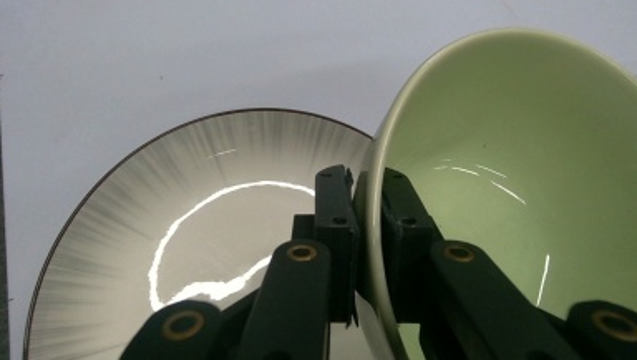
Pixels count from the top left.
What is the distance between the camera and the surface at x=379, y=68? Measure in meters.
Answer: 0.247 m
Estimate the real-world distance between the surface at x=578, y=279 and the surface at x=279, y=80. Measure in meters.
Answer: 0.184 m
Along the camera's depth axis, how much farther is the surface at x=279, y=80 than the surface at x=98, y=259? Measure in meters.
Answer: 0.074 m
Estimate how far the surface at x=98, y=259 lies from the surface at x=379, y=68 in the physical scene. Measure in meters.
Answer: 0.198 m
Depth of the surface at x=578, y=279 from the viewer? Measure in meters.
Answer: 0.121 m
the surface at x=483, y=198 further from lens than the surface at x=0, y=17
Answer: No
the depth at the surface at x=284, y=83? Measure in meters.
Answer: 0.229 m
